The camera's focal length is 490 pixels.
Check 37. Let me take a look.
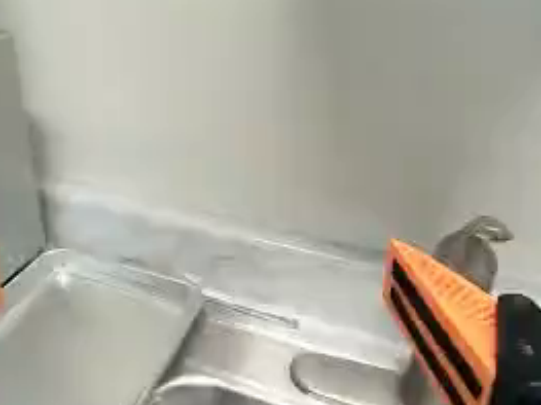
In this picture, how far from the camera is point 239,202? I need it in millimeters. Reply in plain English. Estimated at 608 mm.
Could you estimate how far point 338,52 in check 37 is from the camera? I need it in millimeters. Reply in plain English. Point 338,52 in check 37 sits about 492 mm away.
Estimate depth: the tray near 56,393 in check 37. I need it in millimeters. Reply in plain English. Its depth is about 495 mm.
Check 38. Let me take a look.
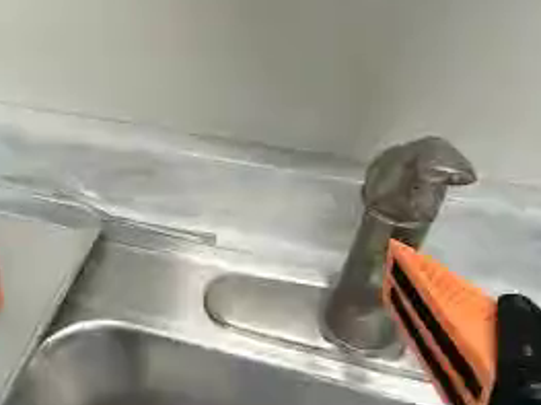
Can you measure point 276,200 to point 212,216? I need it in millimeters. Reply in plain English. approx 70 mm
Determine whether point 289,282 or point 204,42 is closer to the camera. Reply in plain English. Should be point 204,42.
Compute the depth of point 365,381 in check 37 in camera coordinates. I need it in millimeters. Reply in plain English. Close to 551 mm.
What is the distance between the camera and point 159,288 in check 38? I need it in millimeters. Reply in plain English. 460 mm, roughly.
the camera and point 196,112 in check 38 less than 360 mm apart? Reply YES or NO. NO.
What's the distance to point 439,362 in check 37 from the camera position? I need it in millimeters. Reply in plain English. It's 160 mm away.
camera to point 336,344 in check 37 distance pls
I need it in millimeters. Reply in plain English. 597 mm from the camera.
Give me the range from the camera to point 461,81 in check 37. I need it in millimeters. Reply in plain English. About 483 mm.
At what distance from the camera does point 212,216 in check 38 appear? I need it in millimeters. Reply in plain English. Roughly 502 mm from the viewpoint.
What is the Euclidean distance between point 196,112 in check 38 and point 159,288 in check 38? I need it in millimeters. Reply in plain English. Straight line: 169 mm.
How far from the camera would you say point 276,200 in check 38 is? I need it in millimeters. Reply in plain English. The depth is 477 mm.
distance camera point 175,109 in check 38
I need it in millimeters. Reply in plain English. 449 mm, roughly.
